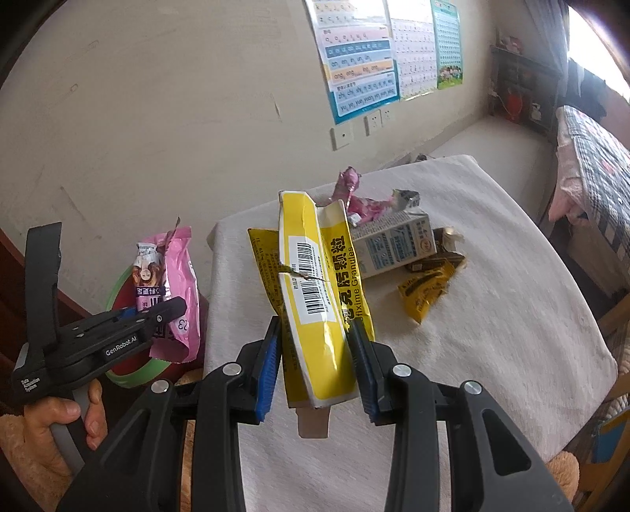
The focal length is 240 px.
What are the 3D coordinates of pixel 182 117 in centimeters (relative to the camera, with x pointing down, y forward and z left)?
(-34.7, 42.7, 31.3)

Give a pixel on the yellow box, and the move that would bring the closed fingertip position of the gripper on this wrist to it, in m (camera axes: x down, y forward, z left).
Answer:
[311, 299], offset (-0.021, -0.025, 0.003)

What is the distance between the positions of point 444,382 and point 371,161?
3.066 ft

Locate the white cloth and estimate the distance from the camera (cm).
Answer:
(492,335), 21.2 cm

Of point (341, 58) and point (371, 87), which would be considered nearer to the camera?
point (341, 58)

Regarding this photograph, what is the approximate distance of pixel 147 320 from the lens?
0.134 meters

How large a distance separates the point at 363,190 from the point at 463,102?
5.039 ft

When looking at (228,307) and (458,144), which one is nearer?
(228,307)

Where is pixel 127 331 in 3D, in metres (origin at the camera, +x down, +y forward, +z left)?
(0.041, 0.112, 0.116)

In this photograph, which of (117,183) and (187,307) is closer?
(187,307)

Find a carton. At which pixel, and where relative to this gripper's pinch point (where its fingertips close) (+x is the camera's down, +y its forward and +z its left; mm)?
(394, 244), offset (-58, 124, -85)

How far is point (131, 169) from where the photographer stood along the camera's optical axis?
1.361ft

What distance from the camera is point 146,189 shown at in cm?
46.8

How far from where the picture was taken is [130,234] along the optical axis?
496 mm

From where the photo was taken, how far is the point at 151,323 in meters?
0.146

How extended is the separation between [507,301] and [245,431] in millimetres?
344

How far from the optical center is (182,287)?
0.699 feet

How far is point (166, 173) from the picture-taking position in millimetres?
484

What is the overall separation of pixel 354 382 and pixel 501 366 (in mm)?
220

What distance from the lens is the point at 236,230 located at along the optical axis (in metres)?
0.402
